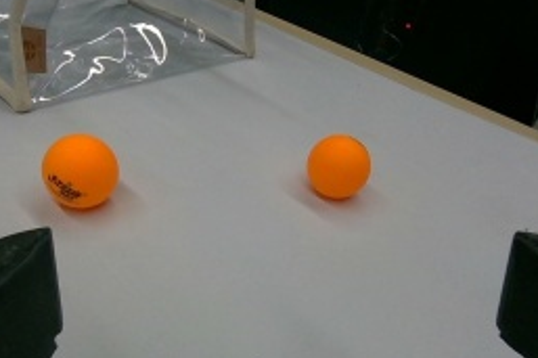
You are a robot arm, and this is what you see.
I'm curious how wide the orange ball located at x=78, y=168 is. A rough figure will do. 4cm.
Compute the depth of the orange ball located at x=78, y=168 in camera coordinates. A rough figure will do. 23cm.
